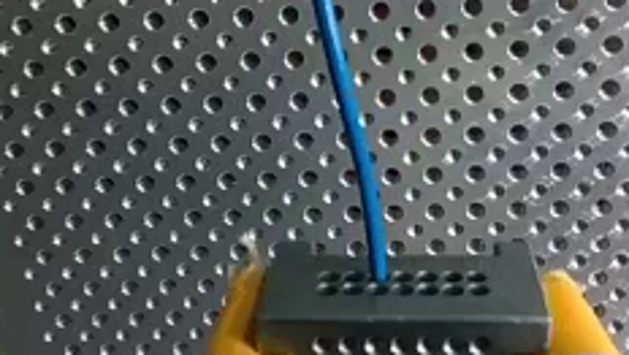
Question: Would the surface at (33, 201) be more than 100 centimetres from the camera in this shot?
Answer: no

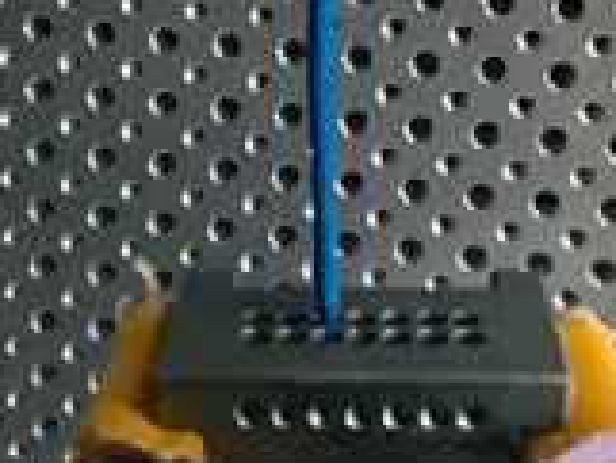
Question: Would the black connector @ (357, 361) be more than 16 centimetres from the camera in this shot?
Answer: no

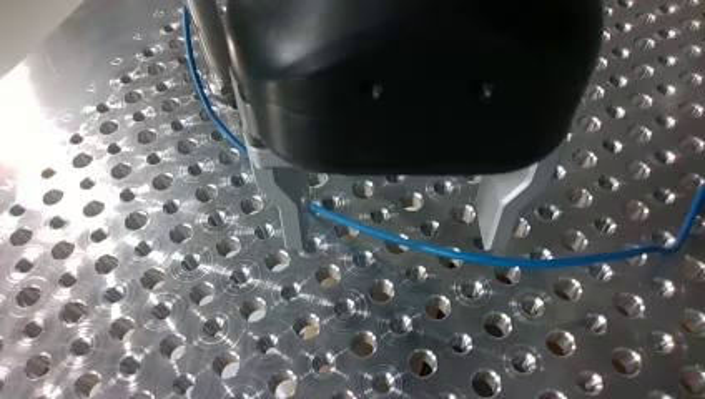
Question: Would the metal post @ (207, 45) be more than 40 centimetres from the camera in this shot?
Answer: no

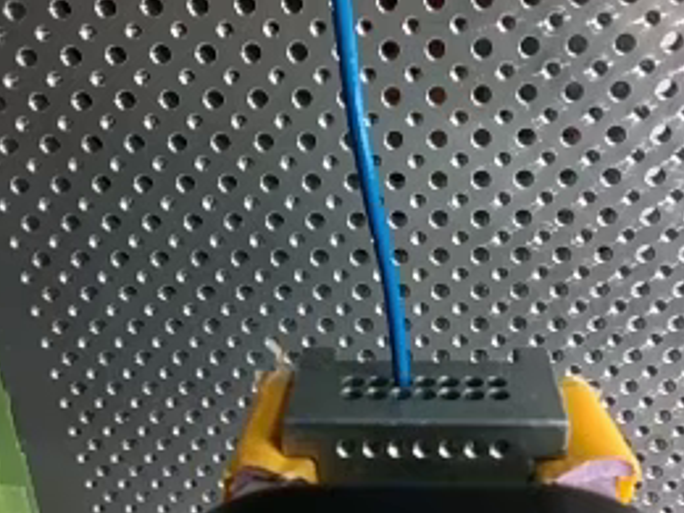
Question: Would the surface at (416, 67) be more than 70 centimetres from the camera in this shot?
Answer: no

